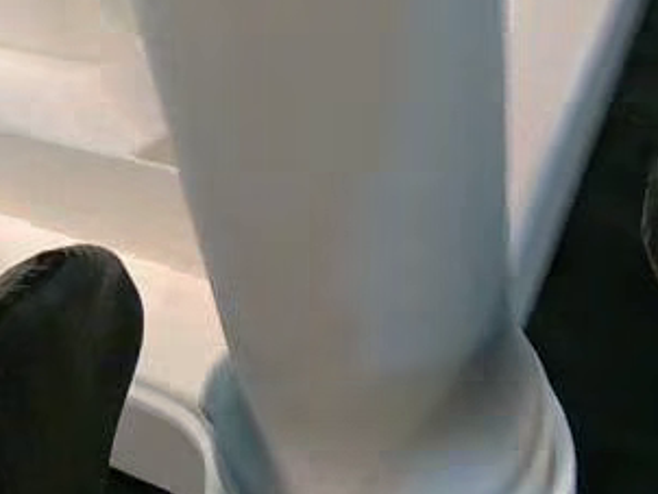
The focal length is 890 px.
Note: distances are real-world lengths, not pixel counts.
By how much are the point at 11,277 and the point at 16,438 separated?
0.02 m

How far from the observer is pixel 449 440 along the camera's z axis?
103 millimetres

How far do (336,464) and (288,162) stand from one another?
1.72 inches

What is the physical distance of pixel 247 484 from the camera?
0.11 m

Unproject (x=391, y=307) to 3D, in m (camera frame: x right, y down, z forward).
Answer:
(0.006, 0.006, 0.091)

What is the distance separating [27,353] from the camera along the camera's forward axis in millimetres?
76

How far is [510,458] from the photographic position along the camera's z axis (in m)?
0.11

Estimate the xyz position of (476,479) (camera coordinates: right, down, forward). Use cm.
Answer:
(1.7, 2.6, 10.4)

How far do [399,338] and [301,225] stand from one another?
0.02 m

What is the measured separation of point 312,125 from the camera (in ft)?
0.23

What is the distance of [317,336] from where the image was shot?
93 mm

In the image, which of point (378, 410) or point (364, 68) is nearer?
point (364, 68)

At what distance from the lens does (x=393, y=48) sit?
66 millimetres

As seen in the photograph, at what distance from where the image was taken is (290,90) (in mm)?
67

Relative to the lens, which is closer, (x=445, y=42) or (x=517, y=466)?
(x=445, y=42)

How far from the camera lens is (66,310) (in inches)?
3.29

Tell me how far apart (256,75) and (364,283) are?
1.16 inches

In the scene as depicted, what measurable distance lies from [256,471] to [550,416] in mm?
37

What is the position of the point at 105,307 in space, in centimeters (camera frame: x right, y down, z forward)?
(-2.3, 0.6, 9.1)
